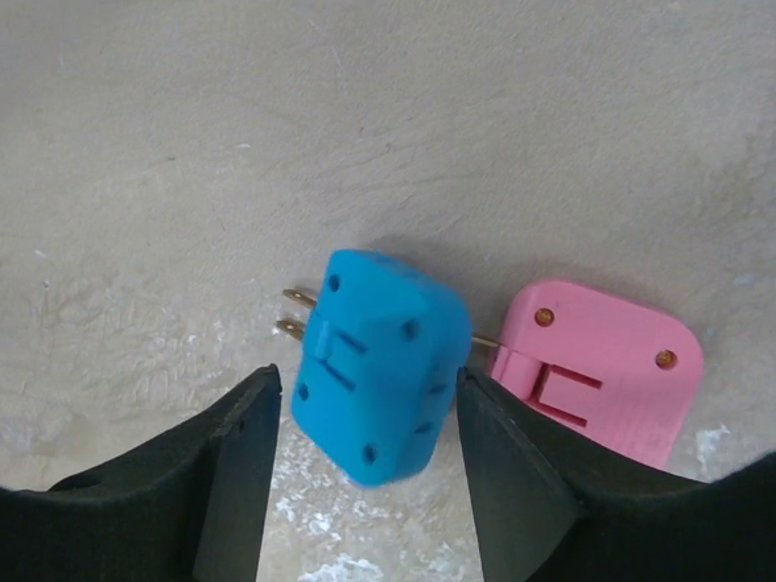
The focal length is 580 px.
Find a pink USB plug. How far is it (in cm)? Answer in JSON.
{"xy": [601, 358], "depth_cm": 16.9}
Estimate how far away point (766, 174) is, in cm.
16.8
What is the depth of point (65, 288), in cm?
23.6
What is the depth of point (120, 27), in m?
0.221
